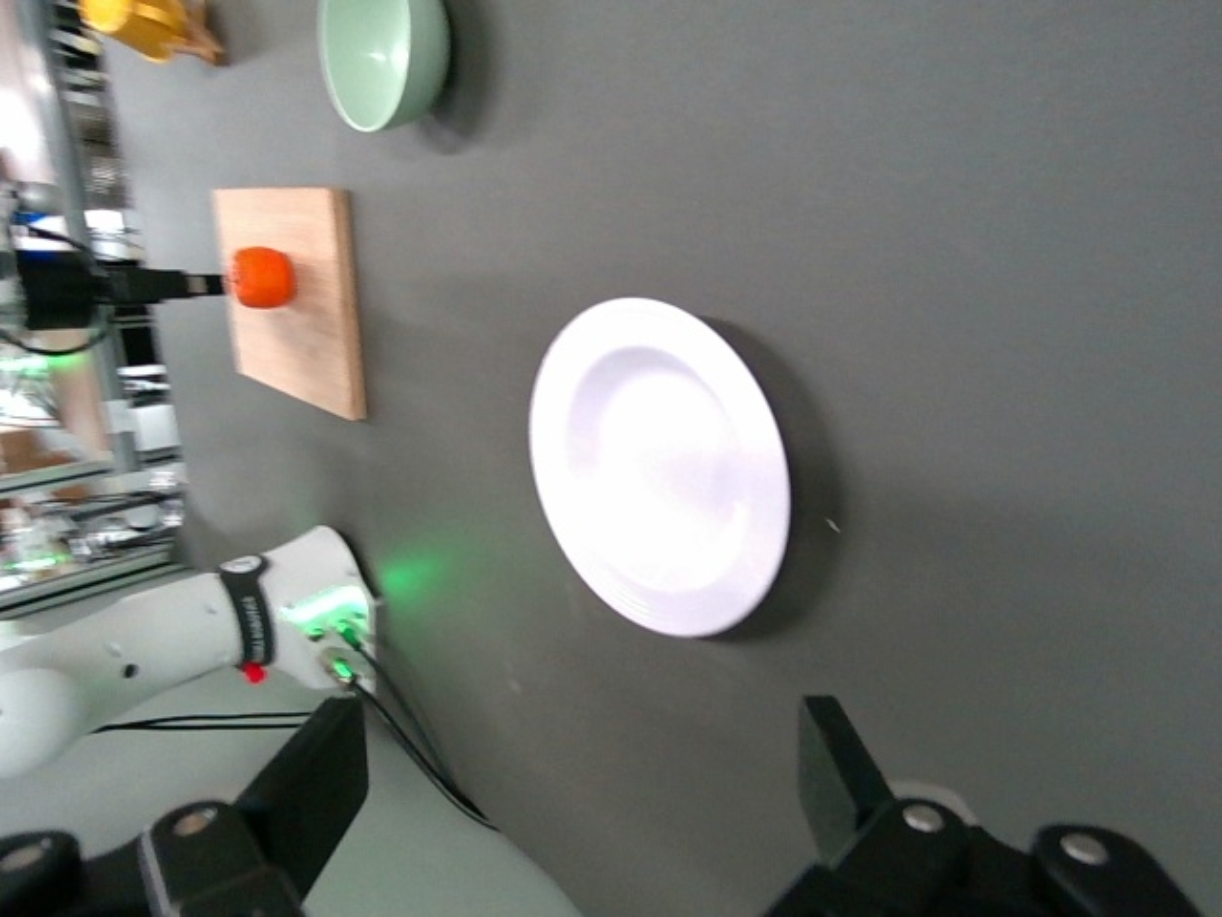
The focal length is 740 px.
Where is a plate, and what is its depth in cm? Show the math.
Location: (655, 438)
Opposite edges: (605, 304), (714, 633)
Span in pixels = sqrt((714 - 605)^2 + (633 - 304)^2) = 347 px
Actual span ≈ 21.5 cm
Depth = focal length * actual span / span in pixels = 740 * 21.5 / 347 = 45.9 cm
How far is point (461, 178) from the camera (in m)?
0.596
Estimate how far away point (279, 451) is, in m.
1.005
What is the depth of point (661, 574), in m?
0.496
